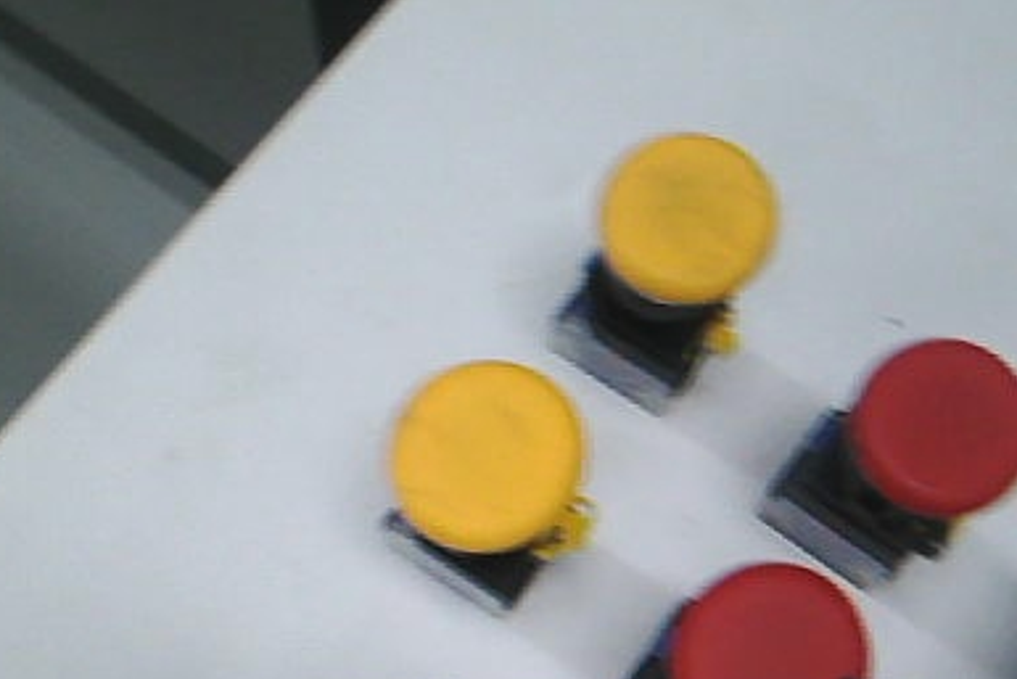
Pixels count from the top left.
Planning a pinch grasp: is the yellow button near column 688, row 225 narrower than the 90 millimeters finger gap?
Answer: yes
